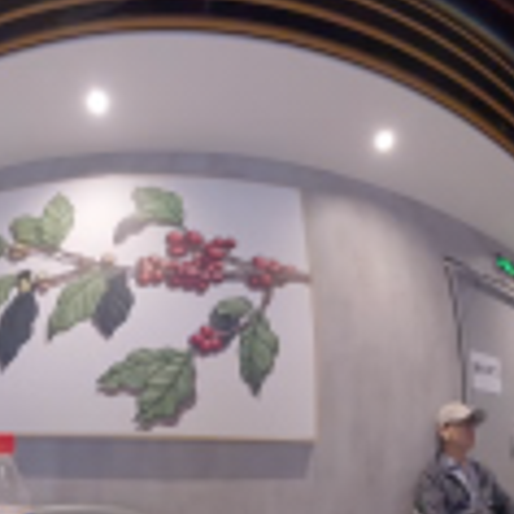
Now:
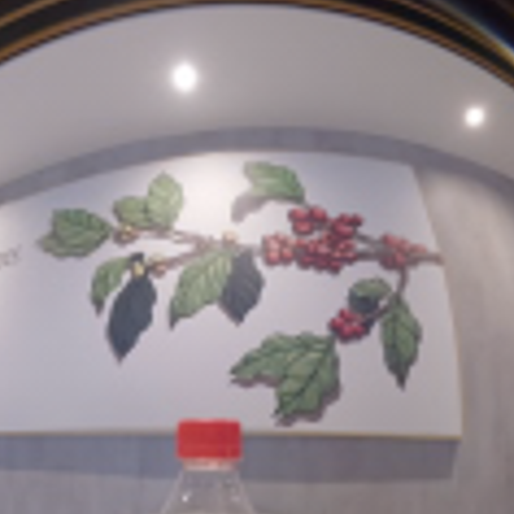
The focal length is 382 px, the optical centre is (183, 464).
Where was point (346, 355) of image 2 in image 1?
[203, 367]
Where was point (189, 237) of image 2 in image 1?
[73, 257]
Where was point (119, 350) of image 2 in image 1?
[3, 360]
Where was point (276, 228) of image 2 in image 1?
[152, 251]
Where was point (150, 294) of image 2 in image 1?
[33, 309]
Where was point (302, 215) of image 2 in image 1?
[179, 238]
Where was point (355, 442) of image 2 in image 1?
[209, 445]
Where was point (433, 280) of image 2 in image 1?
[298, 299]
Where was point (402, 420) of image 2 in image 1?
[255, 425]
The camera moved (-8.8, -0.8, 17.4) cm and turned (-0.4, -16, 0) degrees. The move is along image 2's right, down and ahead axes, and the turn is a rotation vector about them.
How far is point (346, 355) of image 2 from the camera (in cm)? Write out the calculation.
Match in image 1: (203, 367)
Lens distortion: too large to triangulate
Depth by eye ≈ 119.6 cm
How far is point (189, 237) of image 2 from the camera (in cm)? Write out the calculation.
Match in image 1: (73, 257)
Lens distortion: too large to triangulate
Depth by eye ≈ 127.2 cm
